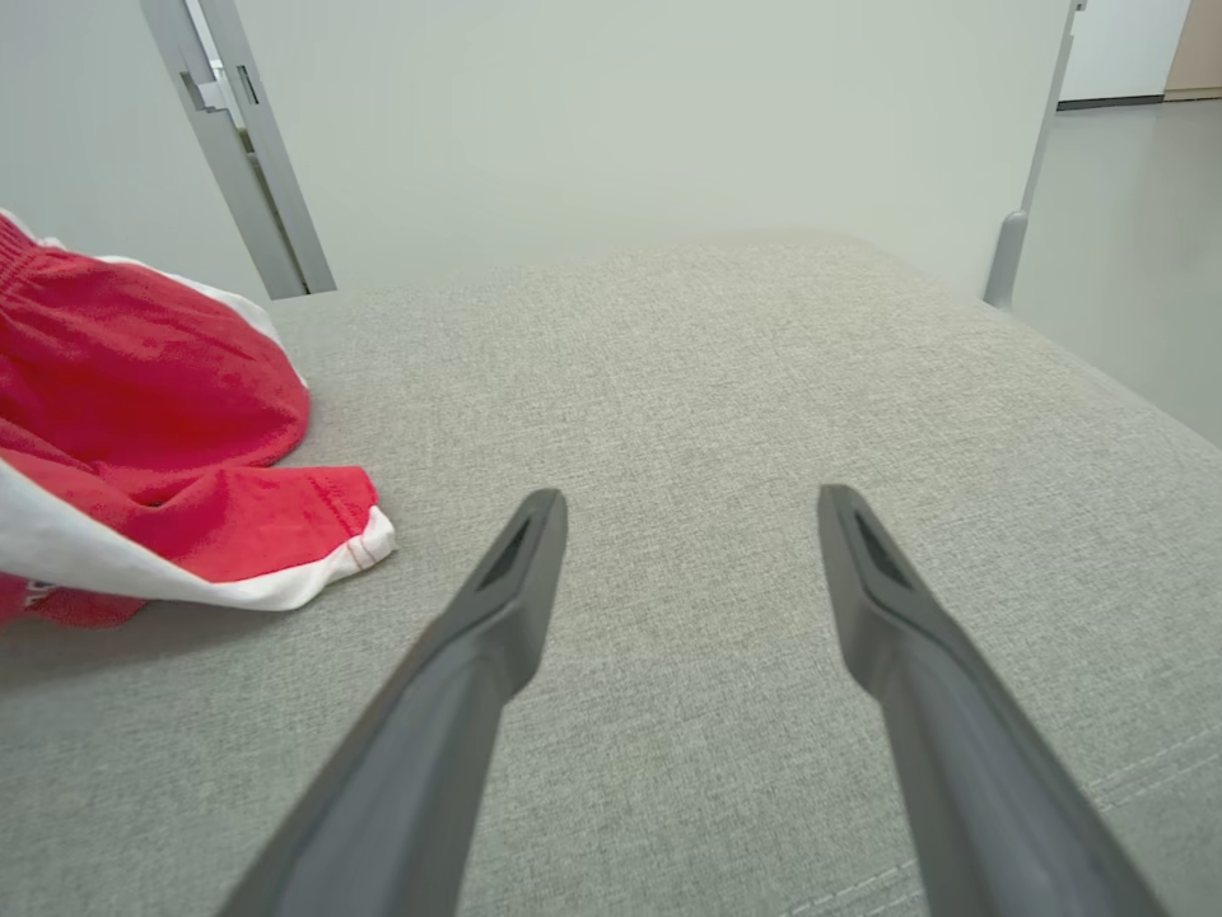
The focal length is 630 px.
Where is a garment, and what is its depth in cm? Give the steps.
Position in the image: (82, 422)
Endpoints: (123, 259), (123, 620)
Span in the image = 620 - 259 = 361 px
Actual span ~ 13.8 cm
Distance = focal length * actual span / span in the image = 630 * 13.8 / 361 = 24.1 cm
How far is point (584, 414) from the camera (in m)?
0.302
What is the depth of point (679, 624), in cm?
21.6
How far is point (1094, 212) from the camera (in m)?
2.143
